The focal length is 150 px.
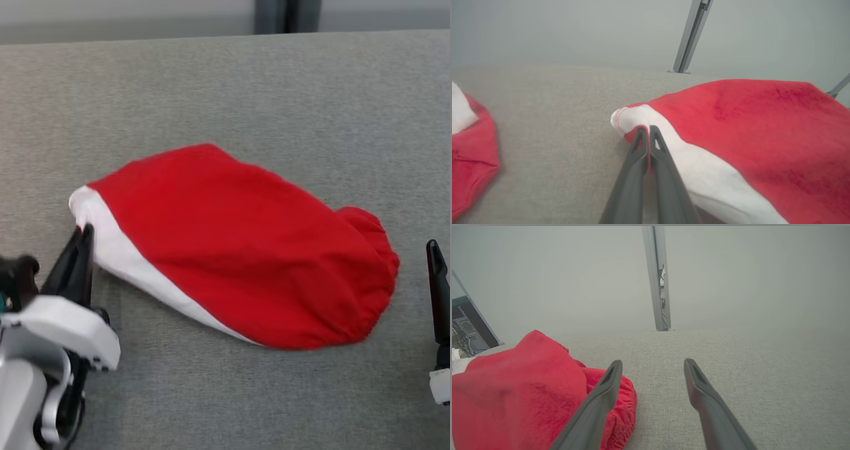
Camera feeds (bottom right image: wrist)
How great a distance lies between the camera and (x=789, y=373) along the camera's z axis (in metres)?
0.215

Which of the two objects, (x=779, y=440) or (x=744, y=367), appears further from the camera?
(x=744, y=367)

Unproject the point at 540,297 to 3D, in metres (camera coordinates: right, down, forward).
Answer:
(-0.520, -0.245, 0.706)

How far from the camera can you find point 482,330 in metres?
1.342

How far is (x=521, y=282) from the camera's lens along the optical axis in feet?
2.225

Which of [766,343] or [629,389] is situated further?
[766,343]

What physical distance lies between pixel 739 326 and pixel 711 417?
2.250 ft

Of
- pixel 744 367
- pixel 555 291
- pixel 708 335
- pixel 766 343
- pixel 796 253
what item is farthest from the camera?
pixel 555 291

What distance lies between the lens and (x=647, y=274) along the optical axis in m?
0.592

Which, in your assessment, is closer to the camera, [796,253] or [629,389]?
[629,389]

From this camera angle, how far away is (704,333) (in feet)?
1.157

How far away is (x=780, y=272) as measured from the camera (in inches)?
20.36

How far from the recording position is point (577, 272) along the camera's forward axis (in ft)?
2.041

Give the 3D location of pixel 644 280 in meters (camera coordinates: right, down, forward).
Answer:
(-0.025, -0.275, 0.605)

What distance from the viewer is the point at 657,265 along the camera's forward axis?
0.579m

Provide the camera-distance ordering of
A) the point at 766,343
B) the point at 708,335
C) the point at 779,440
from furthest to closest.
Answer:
the point at 708,335 → the point at 766,343 → the point at 779,440

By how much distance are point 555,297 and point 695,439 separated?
0.802m

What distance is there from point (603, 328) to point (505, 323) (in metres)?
0.582

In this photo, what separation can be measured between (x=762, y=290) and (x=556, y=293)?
849 millimetres

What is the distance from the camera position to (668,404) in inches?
7.56

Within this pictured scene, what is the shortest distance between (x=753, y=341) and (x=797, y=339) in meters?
0.085

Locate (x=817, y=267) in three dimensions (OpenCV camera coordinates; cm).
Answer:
(55.9, -28.0, 48.6)

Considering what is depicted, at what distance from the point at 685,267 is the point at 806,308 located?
0.487 m
